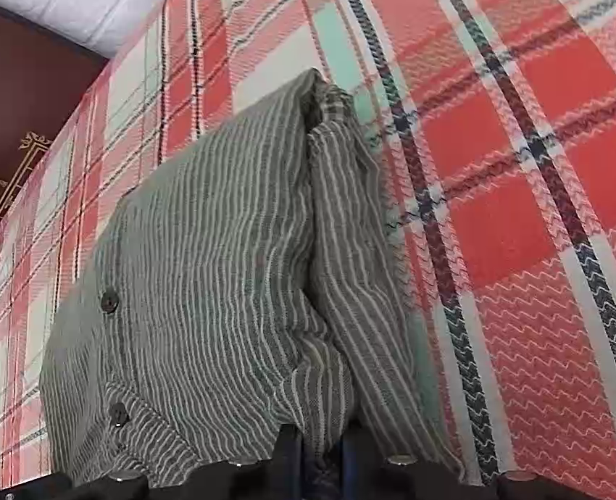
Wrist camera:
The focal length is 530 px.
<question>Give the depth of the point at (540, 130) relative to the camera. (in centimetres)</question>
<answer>17.8 centimetres</answer>
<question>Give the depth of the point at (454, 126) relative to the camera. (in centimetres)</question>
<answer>20.7 centimetres</answer>
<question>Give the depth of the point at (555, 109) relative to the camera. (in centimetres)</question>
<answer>17.6 centimetres</answer>
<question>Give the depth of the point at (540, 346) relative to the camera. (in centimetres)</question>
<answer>15.4 centimetres</answer>
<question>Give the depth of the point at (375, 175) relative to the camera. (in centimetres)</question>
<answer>21.5 centimetres</answer>
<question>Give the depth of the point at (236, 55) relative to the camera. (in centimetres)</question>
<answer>36.2 centimetres</answer>
